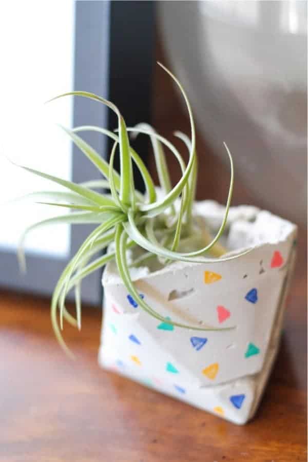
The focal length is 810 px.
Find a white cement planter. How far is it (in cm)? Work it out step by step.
Pixel: (211, 303)
Edges: (145, 384), (293, 226)
Span in pixels = √((293 − 145)² + (384 − 226)²) = 216 px
True span ≈ 9.3 cm
Distance = focal length × true span / span in pixels = 810 × 9.3 / 216 = 34.9 cm
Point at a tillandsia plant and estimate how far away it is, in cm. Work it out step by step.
Pixel: (129, 213)
Edges: (67, 350), (184, 92)
Span in pixels = √((184 − 67)² + (350 − 92)²) = 283 px
True span ≈ 11.7 cm
Distance = focal length × true span / span in pixels = 810 × 11.7 / 283 = 33.5 cm
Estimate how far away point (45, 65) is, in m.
0.383
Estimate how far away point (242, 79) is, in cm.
39.7
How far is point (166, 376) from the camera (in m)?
0.360
